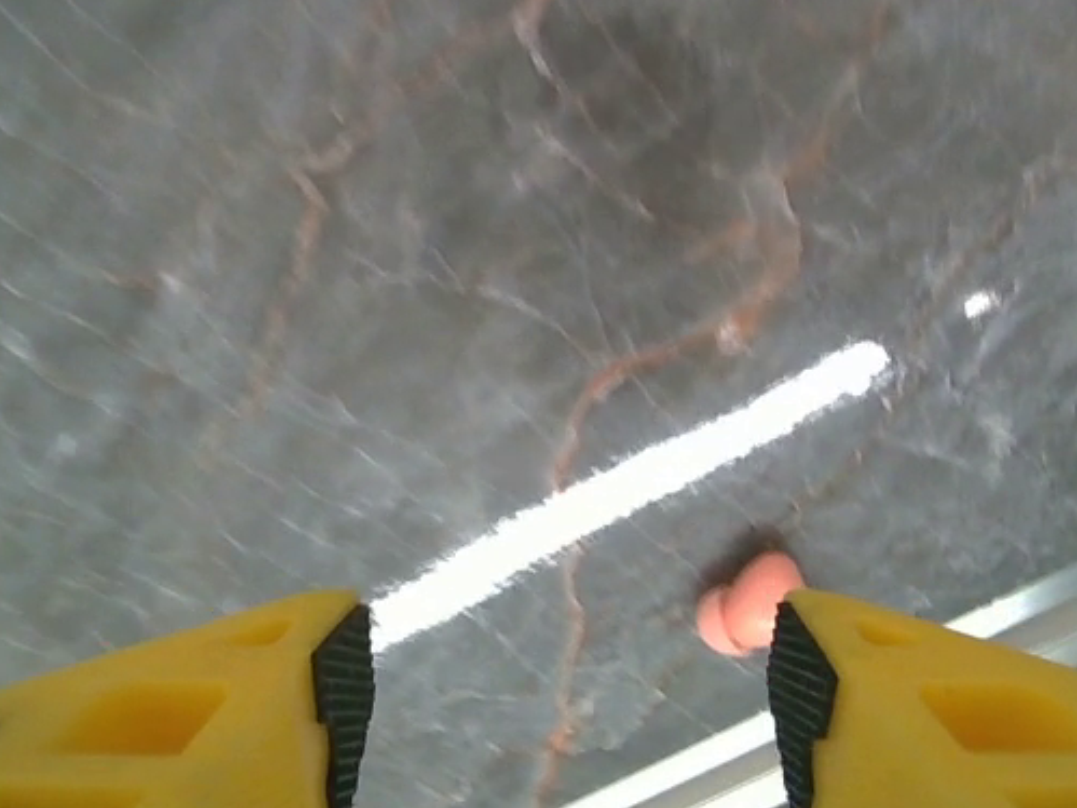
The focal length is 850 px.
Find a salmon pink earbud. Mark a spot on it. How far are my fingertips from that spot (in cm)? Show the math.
Where the fingertips would meet: at (571, 628), depth ≈ 9.3 cm
Salmon pink earbud: at (739, 610), depth ≈ 15.7 cm
Ahead = object depth - fingertip depth = 15.7 - 9.3 = 6.4 cm
Right of the fingertips ≈ 3.2 cm
Down from the fingertips ≈ 2.1 cm
Straight-line distance = sqrt(ahead^2 + right^2 + down^2) = sqrt(6.4^2 + 3.2^2 + 2.1^2) = 7.5 cm
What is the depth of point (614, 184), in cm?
14.9
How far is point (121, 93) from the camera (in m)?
0.151
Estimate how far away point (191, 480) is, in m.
0.169
